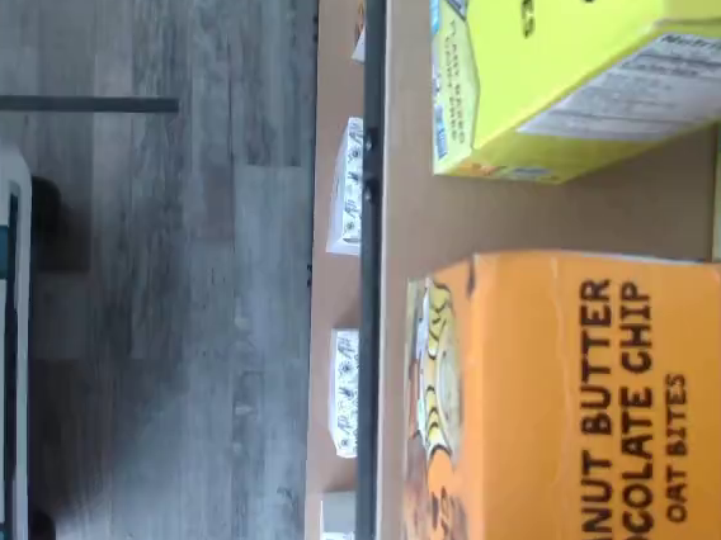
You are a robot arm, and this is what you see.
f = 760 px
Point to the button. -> I can't tell, because I don't see any button.
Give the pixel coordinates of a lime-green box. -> x=569, y=61
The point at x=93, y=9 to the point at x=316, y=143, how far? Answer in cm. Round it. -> 34 cm
